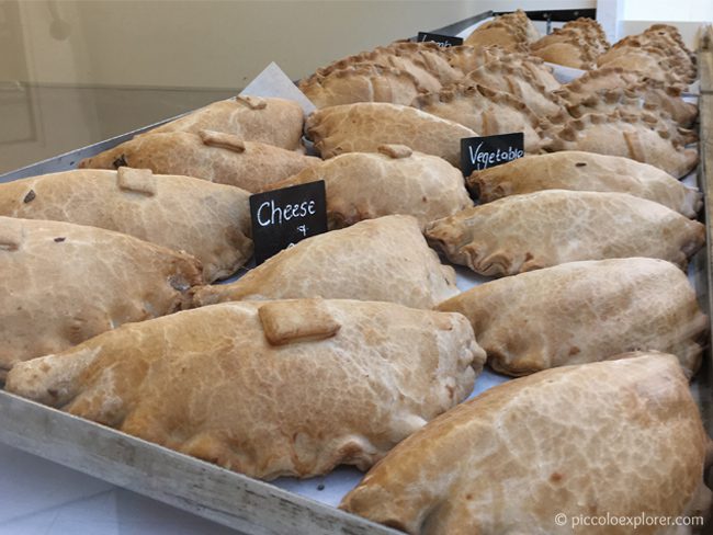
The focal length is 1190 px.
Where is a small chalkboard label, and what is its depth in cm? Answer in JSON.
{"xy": [286, 217], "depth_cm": 81.3}
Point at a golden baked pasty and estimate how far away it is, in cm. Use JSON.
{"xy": [564, 231], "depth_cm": 78.9}
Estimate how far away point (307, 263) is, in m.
0.726
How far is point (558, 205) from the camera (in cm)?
80.1
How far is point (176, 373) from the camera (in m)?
0.630
